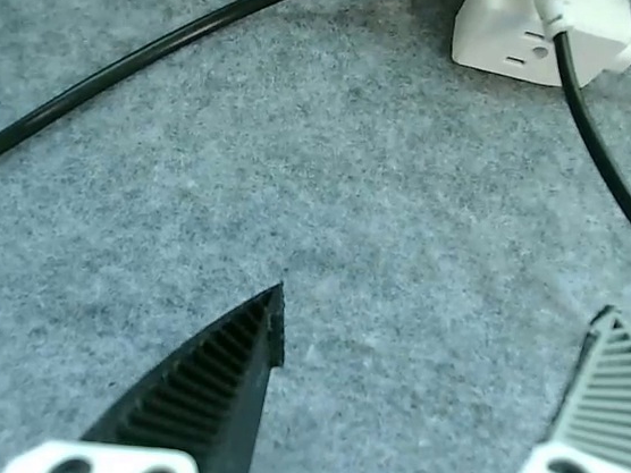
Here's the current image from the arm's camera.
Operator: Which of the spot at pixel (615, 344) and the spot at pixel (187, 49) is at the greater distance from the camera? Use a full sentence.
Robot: Of the spot at pixel (615, 344) and the spot at pixel (187, 49), the one farther from the camera is the spot at pixel (187, 49).
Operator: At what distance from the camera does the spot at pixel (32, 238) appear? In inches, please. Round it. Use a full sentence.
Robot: The distance from the camera to the spot at pixel (32, 238) is 6 inches.
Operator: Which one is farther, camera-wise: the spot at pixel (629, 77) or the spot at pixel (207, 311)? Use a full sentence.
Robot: Between the spot at pixel (629, 77) and the spot at pixel (207, 311), the greater distance from the camera belongs to the spot at pixel (629, 77).
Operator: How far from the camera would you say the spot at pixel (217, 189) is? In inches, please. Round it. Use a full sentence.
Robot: The distance between the lens and the spot at pixel (217, 189) is 6 inches.
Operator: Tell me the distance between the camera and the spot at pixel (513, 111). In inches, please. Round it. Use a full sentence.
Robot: The z-distance from the camera to the spot at pixel (513, 111) is 7 inches.
